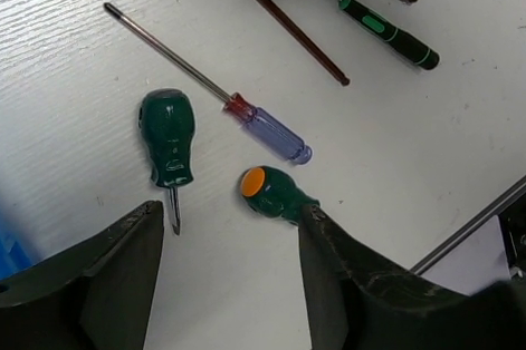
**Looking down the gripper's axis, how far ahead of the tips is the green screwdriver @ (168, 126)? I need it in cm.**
About 10.1 centimetres

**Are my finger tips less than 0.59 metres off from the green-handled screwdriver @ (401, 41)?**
Yes

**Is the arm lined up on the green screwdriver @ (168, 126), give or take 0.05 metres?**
No

